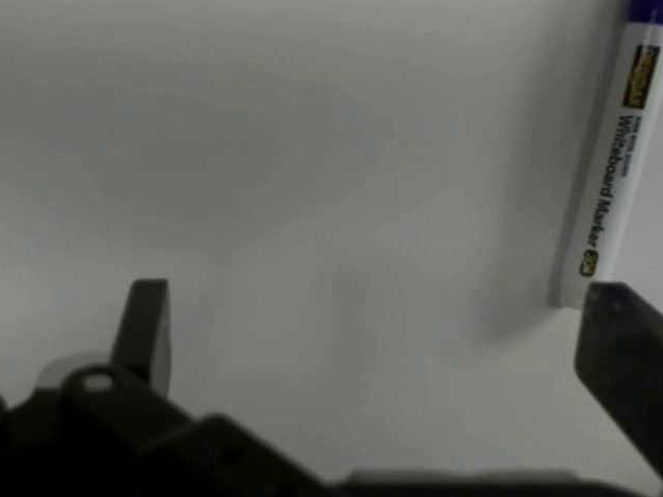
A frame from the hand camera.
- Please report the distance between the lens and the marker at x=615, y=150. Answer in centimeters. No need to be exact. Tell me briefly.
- The marker at x=615, y=150 sits 26 centimeters from the camera.
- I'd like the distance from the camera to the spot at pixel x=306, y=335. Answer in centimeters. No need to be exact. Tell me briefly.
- The range from the camera to the spot at pixel x=306, y=335 is 26 centimeters.
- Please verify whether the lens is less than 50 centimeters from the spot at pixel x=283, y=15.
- Yes.
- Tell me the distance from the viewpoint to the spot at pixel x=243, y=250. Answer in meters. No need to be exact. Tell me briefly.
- From where the picture was taken, the spot at pixel x=243, y=250 is about 0.25 meters away.
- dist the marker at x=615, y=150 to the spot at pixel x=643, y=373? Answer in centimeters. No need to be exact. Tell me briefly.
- The marker at x=615, y=150 and the spot at pixel x=643, y=373 sit about 13 centimeters from each other.
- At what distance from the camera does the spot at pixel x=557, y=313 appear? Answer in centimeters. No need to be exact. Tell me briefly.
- The spot at pixel x=557, y=313 is at a depth of 28 centimeters.
